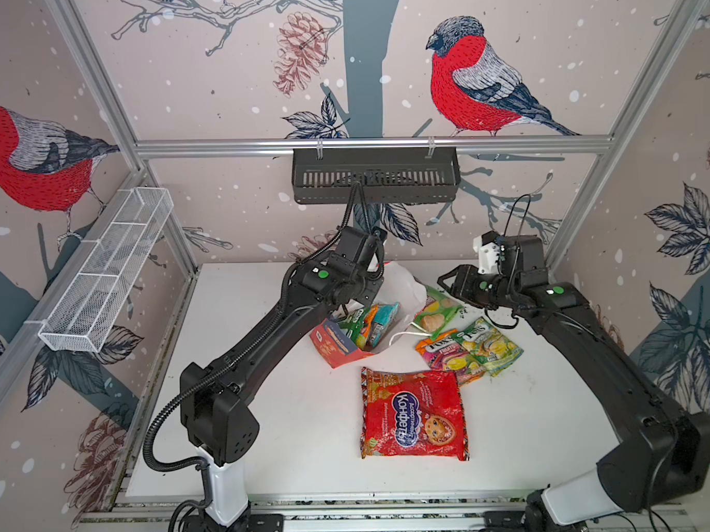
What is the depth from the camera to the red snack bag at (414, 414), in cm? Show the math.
Edges: (363, 412), (465, 416)
Actual span: about 23.4 cm
Span in pixels = sqrt((465 - 363)^2 + (416 - 412)^2) = 102 px
Focal length: about 380 px
Depth = focal length * actual span / span in pixels = 380 * 23.4 / 102 = 87.2 cm
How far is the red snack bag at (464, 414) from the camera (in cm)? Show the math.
Edges: (457, 370), (471, 459)
Actual span: about 20.3 cm
Span in pixels = sqrt((471 - 457)^2 + (459 - 370)^2) = 90 px
Depth = focal length * actual span / span in pixels = 380 * 20.3 / 90 = 85.7 cm
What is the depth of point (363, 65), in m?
0.842
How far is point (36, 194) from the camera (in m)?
0.687
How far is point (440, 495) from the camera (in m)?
0.817
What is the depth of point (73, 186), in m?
0.784
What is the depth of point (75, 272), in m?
0.722
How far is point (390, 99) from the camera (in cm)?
89.2
